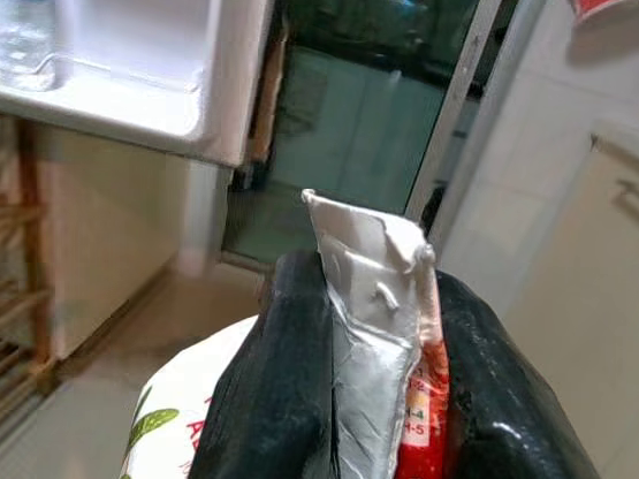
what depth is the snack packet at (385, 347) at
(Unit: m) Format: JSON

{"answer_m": 0.062}

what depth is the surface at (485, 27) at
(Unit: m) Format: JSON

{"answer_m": 1.009}

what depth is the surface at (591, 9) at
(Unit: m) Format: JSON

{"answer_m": 0.819}

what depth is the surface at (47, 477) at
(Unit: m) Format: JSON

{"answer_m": 0.873}

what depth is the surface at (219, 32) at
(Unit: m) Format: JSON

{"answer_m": 0.512}

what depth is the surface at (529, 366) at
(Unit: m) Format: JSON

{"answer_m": 0.063}

